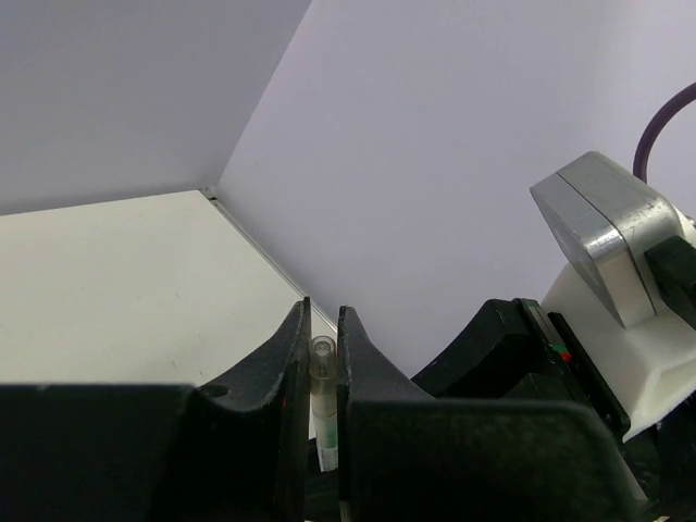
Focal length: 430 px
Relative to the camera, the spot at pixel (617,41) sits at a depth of 53.6 centimeters.
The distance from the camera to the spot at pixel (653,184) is 55.3 centimeters.
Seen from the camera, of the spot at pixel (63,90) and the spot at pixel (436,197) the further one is the spot at pixel (436,197).
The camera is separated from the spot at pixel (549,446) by 3.2 centimeters.
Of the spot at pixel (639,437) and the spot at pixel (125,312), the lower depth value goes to the spot at pixel (639,437).
